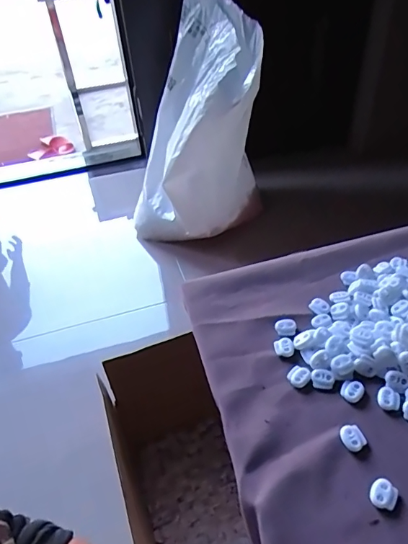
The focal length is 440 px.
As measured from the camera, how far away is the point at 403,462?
360 mm

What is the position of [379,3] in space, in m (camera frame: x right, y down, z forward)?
(0.523, -0.801, 1.292)

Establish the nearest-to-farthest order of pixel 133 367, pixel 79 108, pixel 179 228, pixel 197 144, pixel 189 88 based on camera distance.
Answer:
1. pixel 133 367
2. pixel 197 144
3. pixel 189 88
4. pixel 179 228
5. pixel 79 108

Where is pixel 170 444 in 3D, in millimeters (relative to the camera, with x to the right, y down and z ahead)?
(-72, 373, 949)

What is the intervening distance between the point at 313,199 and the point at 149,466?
1059mm

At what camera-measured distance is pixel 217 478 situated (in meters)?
0.855

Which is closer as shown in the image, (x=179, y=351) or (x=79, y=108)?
(x=179, y=351)

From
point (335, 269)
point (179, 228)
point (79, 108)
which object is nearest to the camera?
point (335, 269)

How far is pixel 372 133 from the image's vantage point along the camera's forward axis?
1.553 metres

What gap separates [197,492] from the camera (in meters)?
0.832

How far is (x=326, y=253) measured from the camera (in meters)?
0.541

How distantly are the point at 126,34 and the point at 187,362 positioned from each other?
3.195 feet

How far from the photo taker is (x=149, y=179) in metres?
1.389

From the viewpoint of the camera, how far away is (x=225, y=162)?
1161mm

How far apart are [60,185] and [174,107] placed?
1538 millimetres

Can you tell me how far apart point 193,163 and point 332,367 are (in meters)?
0.807

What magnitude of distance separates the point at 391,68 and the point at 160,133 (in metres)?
0.789

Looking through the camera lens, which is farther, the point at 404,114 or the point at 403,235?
the point at 404,114

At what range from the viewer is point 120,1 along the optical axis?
1.179m

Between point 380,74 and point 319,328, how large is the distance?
50.98 inches

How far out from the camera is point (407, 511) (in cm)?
33.3

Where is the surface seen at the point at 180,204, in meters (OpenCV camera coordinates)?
(-0.068, -0.194, 1.276)
